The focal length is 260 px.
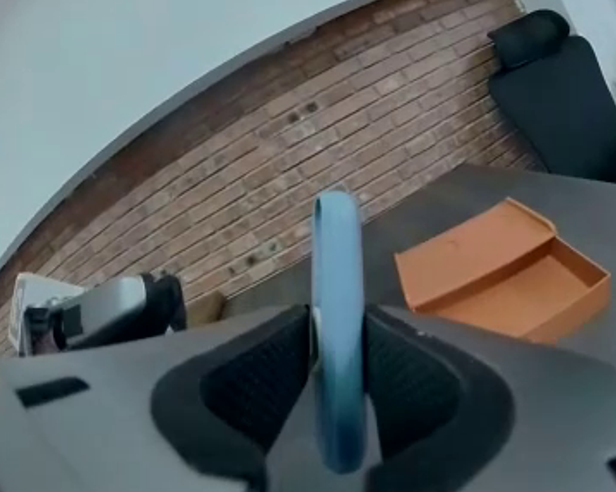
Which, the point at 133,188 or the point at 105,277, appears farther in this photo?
the point at 105,277

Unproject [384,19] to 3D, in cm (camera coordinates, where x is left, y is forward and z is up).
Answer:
(-24.7, 63.0, 74.5)

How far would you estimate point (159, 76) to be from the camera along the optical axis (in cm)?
60.5

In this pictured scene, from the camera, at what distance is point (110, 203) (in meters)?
0.884

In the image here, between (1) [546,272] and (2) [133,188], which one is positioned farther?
(2) [133,188]

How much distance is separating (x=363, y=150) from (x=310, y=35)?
43.0 centimetres

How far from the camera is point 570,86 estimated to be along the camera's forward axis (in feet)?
1.643

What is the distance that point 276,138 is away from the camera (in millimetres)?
793

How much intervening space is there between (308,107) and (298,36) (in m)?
0.244

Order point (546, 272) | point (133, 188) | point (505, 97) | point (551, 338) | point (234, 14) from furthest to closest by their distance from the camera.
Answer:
point (133, 188)
point (505, 97)
point (234, 14)
point (546, 272)
point (551, 338)

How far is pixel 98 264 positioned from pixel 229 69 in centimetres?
95.7

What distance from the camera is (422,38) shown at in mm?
649

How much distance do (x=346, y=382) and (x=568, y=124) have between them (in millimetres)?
1029

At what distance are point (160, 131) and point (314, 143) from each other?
1.761 ft

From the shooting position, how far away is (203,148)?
2.649 feet

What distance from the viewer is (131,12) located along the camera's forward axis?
526 millimetres

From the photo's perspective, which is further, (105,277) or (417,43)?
(105,277)

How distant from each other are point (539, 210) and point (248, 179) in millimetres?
817

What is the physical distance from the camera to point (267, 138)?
0.794 meters

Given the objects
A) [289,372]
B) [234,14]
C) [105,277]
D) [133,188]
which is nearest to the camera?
[289,372]

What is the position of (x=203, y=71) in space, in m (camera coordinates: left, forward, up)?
(0.308, 0.601, 0.471)

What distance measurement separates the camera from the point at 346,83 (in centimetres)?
72.1

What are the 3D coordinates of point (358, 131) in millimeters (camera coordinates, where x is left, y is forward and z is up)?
(-164, 779, 371)
